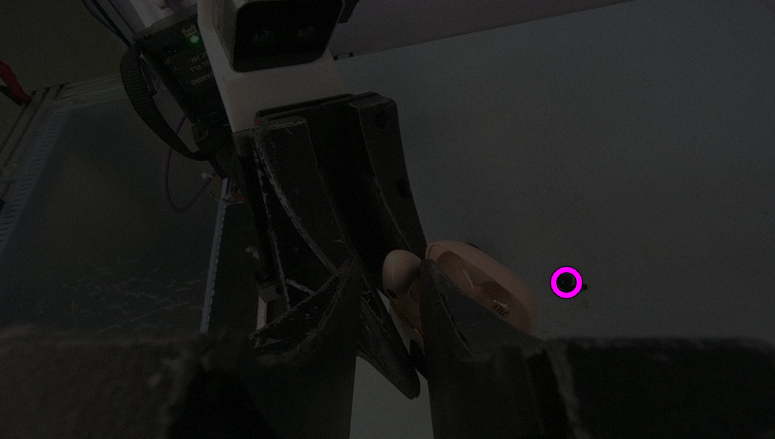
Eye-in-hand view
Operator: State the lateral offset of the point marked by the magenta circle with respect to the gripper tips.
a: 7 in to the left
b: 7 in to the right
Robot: b
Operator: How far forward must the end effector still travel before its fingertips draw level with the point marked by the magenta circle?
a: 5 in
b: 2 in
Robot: a
